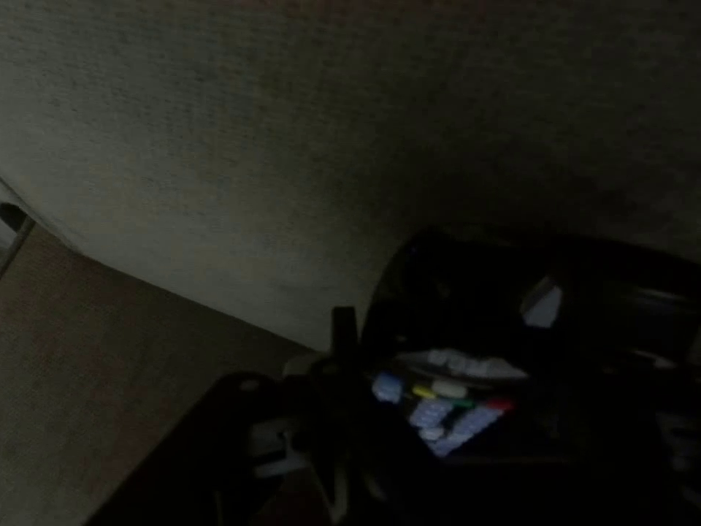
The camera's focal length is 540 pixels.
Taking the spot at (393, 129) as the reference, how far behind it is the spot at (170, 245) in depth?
0.158 meters

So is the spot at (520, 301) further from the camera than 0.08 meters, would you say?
Yes

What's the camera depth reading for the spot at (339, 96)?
0.139 meters

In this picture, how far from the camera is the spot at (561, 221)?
0.152 meters

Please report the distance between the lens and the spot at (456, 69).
0.118 meters

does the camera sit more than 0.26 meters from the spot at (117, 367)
Yes

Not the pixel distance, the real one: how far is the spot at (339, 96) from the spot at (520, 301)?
0.078 meters

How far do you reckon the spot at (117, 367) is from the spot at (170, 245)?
0.195 meters

